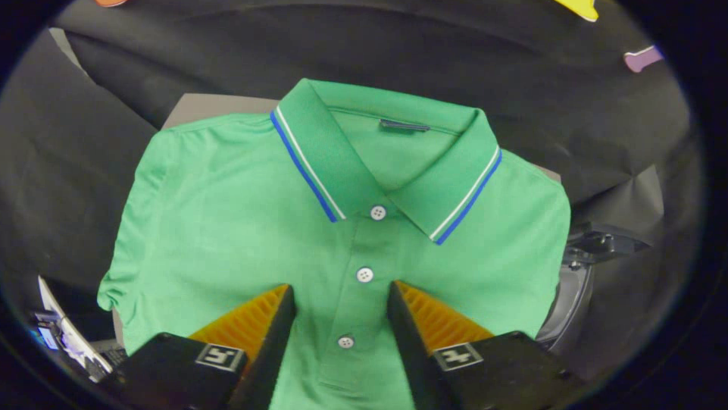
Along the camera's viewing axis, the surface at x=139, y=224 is 14 cm out.
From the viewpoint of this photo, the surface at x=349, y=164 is 15 cm away.
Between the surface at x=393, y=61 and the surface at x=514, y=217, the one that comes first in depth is the surface at x=514, y=217.
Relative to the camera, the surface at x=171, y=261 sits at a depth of 13 cm.
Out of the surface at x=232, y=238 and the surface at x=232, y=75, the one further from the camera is the surface at x=232, y=75.
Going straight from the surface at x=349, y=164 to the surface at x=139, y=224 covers 18 cm.
